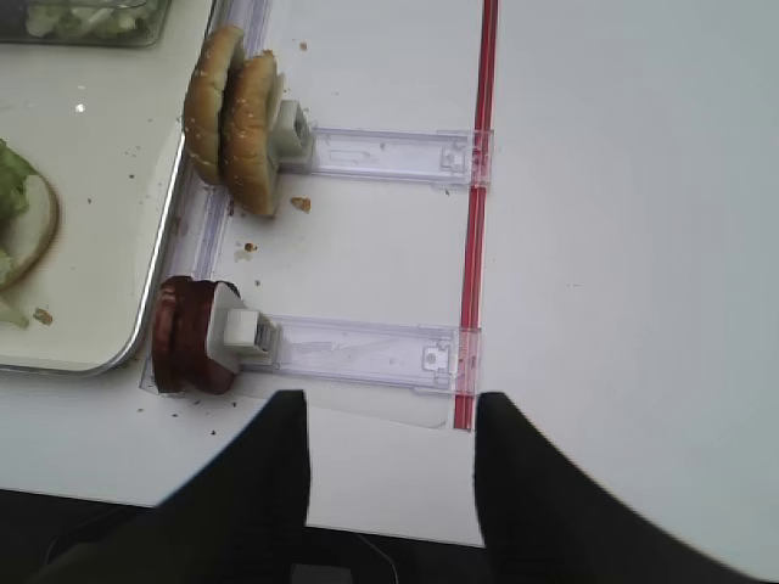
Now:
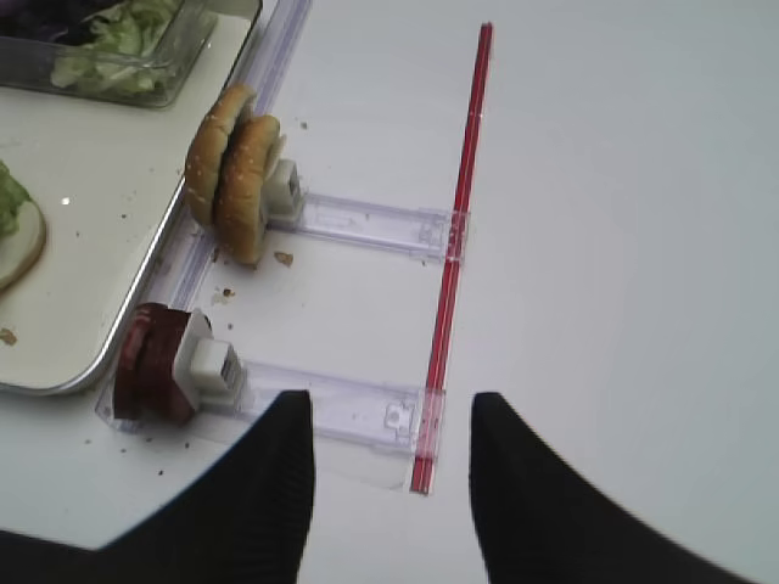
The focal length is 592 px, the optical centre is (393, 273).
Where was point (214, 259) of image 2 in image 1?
[231, 213]
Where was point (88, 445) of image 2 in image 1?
[139, 413]
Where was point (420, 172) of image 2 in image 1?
[434, 87]
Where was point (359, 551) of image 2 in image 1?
[411, 491]
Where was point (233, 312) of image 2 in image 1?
[257, 266]
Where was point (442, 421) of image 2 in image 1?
[480, 359]
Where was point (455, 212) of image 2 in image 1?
[477, 131]
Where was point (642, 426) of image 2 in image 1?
[685, 344]
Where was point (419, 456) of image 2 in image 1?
[459, 395]
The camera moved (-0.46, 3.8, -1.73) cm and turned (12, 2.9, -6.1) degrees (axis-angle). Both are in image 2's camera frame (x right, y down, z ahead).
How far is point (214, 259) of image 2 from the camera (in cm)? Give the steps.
Match in image 1: (231, 213)
Lens distortion: small
With the camera's turn undone = (231, 213) rotated by (-12, -2.9, 6.1) degrees = (199, 318)
Disparity in y = 318 - 259 = 59 px
Pixels from centre = 318 - 273 = 45 px
Depth = (focal length × move down - pixels from centre × move ahead) / disparity = (592 × 3.8 - 45 × (-1.73)) / 59 = (2249.6 - (-77.85)) / 59 = 2327.45 / 59 = 39.4 cm
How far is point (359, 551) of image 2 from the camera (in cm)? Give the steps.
Match in image 1: (411, 491)
Lens distortion: small
With the camera's turn undone = (411, 491) rotated by (-12, -2.9, 6.1) degrees = (348, 645)
Disparity in y = 645 - 551 = 94 px
Pixels from centre = 645 - 273 = 372 px
Depth = (focal length × move down - pixels from centre × move ahead) / disparity = (592 × 3.8 - 372 × (-1.73)) / 94 = (2249.6 - (-643.56)) / 94 = 2893.16 / 94 = 30.8 cm
